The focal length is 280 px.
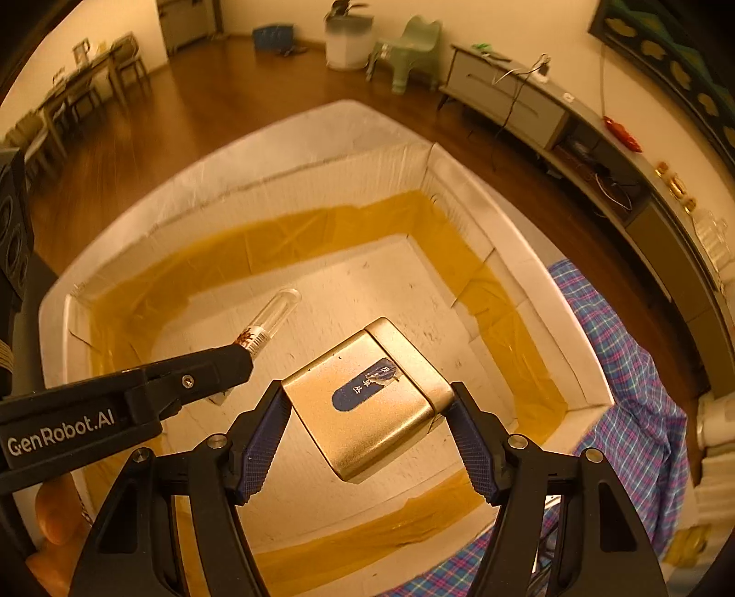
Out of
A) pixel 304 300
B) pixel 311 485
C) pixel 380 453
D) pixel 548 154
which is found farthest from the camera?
pixel 548 154

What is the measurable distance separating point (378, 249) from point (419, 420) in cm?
21.5

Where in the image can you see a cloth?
(634, 391)

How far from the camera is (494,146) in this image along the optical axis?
1.132 metres

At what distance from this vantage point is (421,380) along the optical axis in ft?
0.321

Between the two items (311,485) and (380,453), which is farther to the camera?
(311,485)

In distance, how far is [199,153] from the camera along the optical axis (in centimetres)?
108.2

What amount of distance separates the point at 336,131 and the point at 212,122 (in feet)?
4.731

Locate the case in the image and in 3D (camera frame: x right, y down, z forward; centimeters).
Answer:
[368,395], at (0.1, 2.9, 9.7)

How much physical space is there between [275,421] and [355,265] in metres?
0.204

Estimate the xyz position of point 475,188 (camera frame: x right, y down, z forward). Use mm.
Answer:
(76, -86, 174)

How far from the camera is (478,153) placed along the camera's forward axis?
1103 mm

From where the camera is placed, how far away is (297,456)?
8.44 inches

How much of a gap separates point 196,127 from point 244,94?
43.3cm

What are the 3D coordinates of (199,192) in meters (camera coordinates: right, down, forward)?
(-0.236, -0.169, 0.324)

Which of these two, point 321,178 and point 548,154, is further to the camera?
point 548,154

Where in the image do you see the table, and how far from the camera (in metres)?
[322, 120], 0.396 metres

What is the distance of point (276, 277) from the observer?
0.264m

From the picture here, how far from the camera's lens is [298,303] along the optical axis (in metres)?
0.260

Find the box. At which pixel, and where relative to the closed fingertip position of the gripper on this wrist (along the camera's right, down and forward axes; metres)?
(524, 294), offset (0.106, -0.049, 0.043)

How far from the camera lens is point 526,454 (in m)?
0.064
